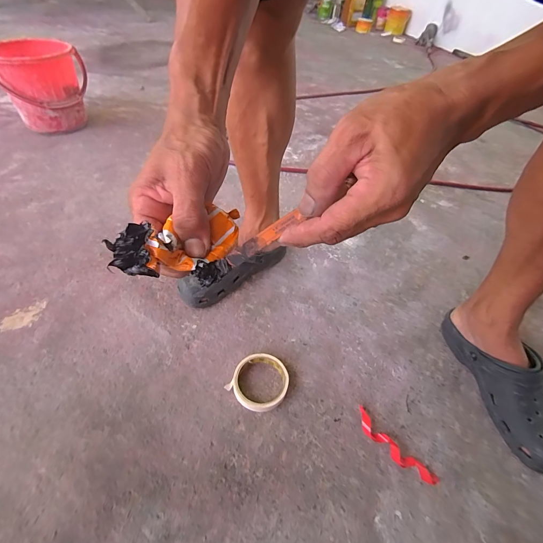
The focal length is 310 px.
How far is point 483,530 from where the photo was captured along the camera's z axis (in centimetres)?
42.2

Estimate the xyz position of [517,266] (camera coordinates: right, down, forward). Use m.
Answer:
(0.345, -0.006, 0.447)

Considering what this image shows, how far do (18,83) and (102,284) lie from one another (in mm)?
783

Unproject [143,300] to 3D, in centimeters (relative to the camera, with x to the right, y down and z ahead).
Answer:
(-25.7, 5.8, 62.3)

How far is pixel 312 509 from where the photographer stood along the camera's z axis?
0.420 meters

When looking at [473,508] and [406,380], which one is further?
[406,380]

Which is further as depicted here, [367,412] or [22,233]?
[22,233]

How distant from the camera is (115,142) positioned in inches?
42.49

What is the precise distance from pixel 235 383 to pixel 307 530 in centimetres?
21.0

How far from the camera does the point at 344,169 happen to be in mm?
214

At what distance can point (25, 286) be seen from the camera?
0.630 m

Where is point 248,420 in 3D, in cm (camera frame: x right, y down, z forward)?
(-3.6, 23.2, 48.8)

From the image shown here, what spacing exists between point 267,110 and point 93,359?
49.7cm

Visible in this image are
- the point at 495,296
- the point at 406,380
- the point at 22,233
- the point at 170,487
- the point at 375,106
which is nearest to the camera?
the point at 375,106

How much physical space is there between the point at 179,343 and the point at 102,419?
161 mm

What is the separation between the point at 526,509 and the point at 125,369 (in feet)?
2.057

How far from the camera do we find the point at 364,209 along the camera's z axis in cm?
20.0

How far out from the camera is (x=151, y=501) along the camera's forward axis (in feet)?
1.348

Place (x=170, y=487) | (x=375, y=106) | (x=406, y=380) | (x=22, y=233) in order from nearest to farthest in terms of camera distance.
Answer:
1. (x=375, y=106)
2. (x=170, y=487)
3. (x=406, y=380)
4. (x=22, y=233)

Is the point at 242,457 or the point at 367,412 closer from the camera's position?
the point at 242,457

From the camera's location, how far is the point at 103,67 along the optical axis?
1759 mm

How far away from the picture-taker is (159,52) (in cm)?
199.7

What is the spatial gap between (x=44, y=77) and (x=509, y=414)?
1425 millimetres
